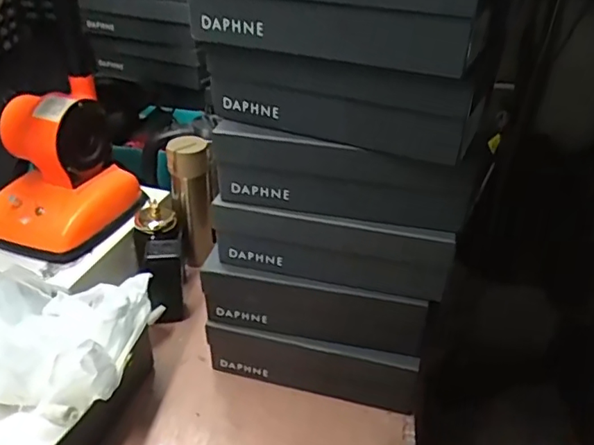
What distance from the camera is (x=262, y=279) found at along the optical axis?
27.82 inches

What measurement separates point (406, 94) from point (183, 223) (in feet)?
1.814

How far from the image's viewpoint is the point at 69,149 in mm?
842

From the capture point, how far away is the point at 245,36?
55.9cm

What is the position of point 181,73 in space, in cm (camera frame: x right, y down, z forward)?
(-24.8, -32.1, 119.7)

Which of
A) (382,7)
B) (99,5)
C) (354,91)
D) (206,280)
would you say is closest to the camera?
(382,7)

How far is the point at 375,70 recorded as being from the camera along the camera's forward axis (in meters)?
0.523

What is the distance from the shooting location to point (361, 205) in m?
0.628

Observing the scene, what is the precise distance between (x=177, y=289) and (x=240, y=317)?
15.4cm

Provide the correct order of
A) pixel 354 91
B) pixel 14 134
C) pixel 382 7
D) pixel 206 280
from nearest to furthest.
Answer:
pixel 382 7, pixel 354 91, pixel 206 280, pixel 14 134

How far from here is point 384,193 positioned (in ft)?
2.013

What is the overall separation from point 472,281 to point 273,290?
48.7 centimetres

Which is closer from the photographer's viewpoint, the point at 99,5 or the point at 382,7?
the point at 382,7

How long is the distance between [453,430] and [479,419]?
0.052 metres

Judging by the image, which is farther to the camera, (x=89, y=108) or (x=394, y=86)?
(x=89, y=108)

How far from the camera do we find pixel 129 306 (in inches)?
28.18

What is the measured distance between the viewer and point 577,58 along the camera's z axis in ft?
2.998

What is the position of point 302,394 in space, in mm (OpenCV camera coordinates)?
(9, 244, 779)

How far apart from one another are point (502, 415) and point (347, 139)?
70.6 cm

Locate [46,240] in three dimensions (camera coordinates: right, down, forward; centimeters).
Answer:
(-37.7, 2.8, 84.6)

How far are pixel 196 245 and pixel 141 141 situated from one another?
257 mm

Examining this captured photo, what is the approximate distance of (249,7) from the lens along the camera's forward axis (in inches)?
21.70

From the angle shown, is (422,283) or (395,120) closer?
(395,120)
